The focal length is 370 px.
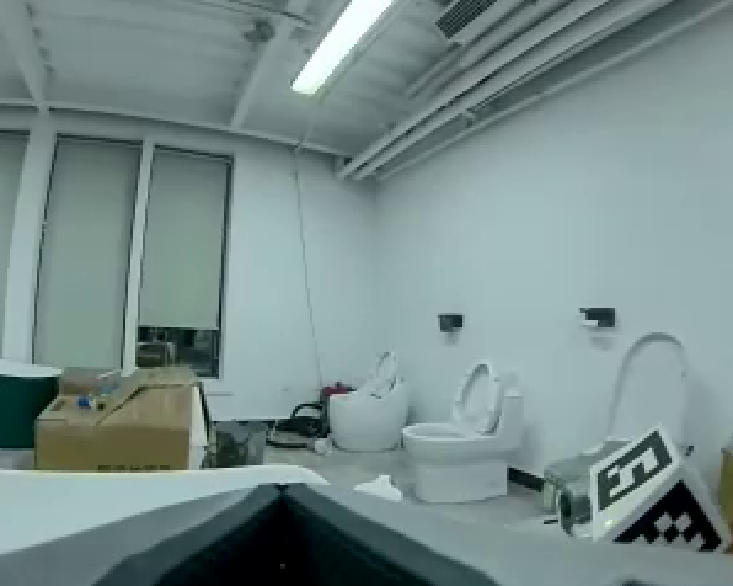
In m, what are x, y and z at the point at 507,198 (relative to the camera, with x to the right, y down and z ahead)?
(1.076, -0.705, 2.802)

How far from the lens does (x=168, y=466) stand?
4.943ft

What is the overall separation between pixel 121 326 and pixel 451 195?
123.27 inches

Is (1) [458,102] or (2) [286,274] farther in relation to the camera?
(2) [286,274]

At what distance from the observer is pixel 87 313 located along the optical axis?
2.620 m

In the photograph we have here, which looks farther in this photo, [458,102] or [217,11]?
[458,102]

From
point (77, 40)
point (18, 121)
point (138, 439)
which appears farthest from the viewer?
point (18, 121)

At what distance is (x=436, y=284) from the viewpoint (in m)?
3.391

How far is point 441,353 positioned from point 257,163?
8.236ft

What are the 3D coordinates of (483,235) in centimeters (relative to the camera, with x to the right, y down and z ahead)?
(93.1, -45.5, 299.1)

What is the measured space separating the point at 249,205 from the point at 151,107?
1.305m

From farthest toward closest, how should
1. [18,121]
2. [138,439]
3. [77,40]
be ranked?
[18,121] → [77,40] → [138,439]

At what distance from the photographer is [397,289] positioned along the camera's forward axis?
383.3 cm

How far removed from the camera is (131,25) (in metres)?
1.929

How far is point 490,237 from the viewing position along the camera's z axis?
9.611 ft

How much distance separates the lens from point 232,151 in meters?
3.366

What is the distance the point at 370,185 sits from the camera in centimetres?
417.1

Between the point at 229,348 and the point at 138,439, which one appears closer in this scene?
the point at 138,439

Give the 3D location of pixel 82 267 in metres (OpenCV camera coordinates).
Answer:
(-2.445, -0.251, 2.622)

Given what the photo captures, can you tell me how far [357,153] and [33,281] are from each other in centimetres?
335.5

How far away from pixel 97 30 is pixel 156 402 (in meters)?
2.608

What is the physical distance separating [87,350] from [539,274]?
11.918ft

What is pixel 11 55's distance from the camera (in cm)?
177.3
